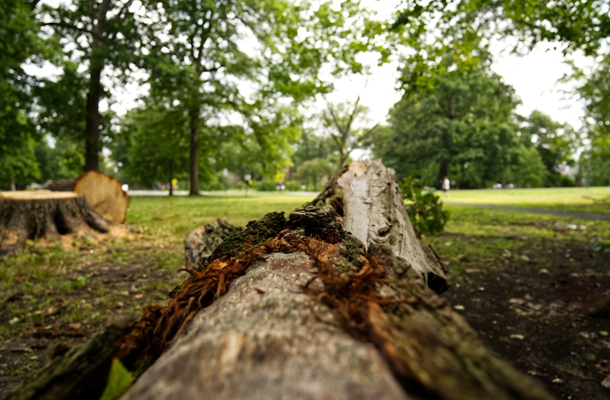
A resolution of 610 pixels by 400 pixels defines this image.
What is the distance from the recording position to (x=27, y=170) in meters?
30.8

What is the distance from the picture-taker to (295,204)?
17.0 metres

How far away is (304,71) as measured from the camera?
16272mm

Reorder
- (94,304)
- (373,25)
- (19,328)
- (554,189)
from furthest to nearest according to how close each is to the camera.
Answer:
(554,189)
(373,25)
(94,304)
(19,328)

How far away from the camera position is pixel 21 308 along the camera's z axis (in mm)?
3602

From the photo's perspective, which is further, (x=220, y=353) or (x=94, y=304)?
(x=94, y=304)

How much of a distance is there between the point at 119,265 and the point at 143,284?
4.06ft

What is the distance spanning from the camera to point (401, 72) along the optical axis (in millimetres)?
8296

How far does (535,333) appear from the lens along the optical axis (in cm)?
328

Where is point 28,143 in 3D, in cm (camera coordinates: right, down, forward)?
(-2313, -470, 2707)

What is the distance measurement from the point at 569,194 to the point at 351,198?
95.6 ft

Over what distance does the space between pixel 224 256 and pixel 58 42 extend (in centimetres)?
1428

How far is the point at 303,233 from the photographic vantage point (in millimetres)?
1472

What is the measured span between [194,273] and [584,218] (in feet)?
46.0

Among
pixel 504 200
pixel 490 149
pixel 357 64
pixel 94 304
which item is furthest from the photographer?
pixel 490 149

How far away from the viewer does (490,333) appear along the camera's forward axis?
131 inches

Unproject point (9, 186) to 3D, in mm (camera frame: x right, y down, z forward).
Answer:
(-38810, -1711, 42346)

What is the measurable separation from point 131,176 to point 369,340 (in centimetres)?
3515

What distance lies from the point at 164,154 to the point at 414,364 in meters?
30.2

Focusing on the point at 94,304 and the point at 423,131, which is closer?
the point at 94,304

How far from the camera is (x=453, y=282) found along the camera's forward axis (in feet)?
15.8

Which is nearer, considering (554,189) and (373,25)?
(373,25)

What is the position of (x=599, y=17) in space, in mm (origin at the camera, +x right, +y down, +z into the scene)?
(4085, -2530, 4716)
